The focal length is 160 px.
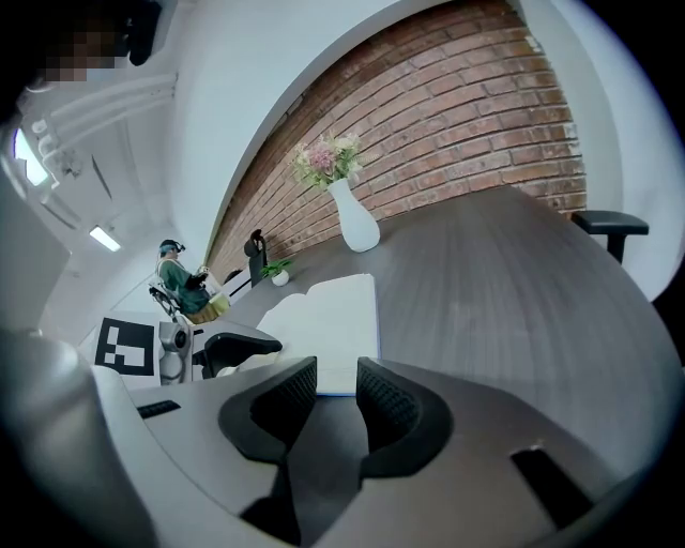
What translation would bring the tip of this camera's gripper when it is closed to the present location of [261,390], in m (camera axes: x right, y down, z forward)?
(-0.025, -0.007, -0.051)

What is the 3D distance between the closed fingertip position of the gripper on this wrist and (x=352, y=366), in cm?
6.3

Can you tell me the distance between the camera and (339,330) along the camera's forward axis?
0.21m

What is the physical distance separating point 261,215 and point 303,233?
0.42m

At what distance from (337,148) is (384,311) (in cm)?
36.7

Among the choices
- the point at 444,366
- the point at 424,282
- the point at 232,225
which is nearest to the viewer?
the point at 444,366

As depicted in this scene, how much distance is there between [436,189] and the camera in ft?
1.64

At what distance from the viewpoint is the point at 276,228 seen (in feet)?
3.64

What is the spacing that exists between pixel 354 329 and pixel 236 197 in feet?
4.88

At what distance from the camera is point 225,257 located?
2099mm

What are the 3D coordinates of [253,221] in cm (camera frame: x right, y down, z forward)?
(-71.7, -47.9, 120.5)

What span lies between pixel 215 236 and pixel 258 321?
6.836 feet

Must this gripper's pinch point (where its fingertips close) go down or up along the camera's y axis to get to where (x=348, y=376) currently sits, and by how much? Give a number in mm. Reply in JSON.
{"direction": "down", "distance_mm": 43}

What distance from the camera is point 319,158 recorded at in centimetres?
30.9

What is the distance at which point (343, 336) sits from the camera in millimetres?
197

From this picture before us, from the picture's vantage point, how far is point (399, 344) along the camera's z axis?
0.517 ft

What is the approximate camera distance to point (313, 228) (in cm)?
93.3

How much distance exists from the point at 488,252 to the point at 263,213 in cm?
126.9

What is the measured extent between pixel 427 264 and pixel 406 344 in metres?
0.15

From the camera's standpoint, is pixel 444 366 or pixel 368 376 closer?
pixel 368 376

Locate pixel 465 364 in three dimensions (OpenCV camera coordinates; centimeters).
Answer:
(10.3, 7.1, 10.4)

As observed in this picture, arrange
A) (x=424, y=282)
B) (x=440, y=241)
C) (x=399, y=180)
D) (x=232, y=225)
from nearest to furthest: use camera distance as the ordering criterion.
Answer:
(x=424, y=282)
(x=440, y=241)
(x=399, y=180)
(x=232, y=225)

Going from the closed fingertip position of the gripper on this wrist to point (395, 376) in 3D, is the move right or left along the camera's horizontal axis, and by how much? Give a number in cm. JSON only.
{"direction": "right", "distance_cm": 3.6}

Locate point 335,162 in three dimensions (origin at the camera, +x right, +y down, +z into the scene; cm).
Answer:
(-1.0, -27.8, 33.6)

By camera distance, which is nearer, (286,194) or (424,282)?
(424,282)

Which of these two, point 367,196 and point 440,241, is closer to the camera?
point 440,241

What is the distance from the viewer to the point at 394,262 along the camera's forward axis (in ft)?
1.02
